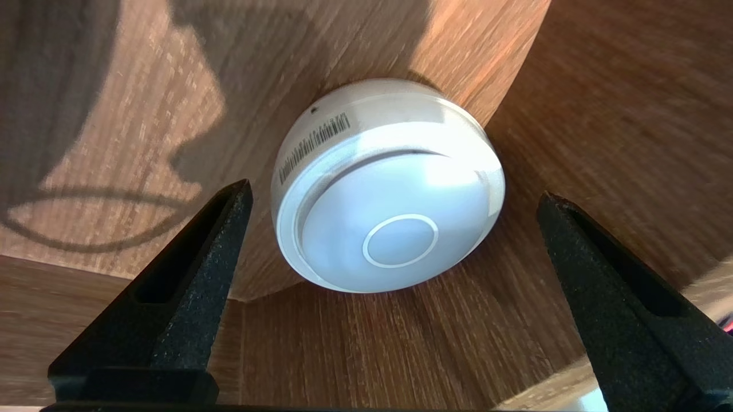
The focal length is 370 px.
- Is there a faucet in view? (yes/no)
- no
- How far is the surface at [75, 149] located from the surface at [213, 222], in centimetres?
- Looks like 8.9 cm.
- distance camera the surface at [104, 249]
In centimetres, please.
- Maybe 18.3 cm.
